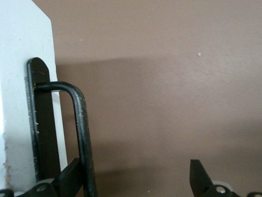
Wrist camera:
**Question:** wrist view, how much up or down to line the jaws with the drawer at (18, 81)? Reply in plain English.
**Answer:** In the eye-in-hand camera, the up/down gap between the gripper's aim and the drawer at (18, 81) is 8.0 centimetres up.

**Question:** Quick one: is the drawer at (18, 81) leftward of the tool tip?
**Answer:** Yes.

